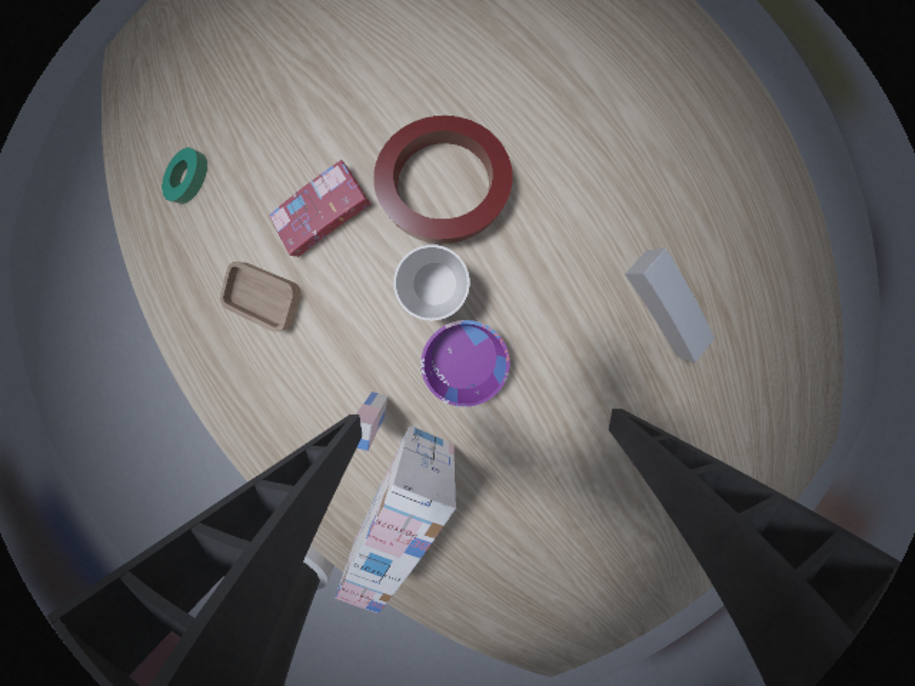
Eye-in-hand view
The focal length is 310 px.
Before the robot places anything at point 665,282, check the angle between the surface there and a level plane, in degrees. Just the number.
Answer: 0
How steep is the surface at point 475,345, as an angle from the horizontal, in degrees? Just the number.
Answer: 0
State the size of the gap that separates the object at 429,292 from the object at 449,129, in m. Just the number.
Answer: 0.01
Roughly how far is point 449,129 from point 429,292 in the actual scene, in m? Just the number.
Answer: 0.14
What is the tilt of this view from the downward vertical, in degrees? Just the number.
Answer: 10
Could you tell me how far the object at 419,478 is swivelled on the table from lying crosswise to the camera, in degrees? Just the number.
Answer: 64
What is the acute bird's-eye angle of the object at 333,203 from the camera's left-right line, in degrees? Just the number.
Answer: 31
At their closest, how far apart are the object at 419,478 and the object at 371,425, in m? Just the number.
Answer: 0.02
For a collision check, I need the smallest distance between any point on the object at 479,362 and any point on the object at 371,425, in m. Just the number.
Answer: 0.04
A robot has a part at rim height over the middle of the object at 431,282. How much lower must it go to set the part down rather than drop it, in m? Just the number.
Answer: 0.05
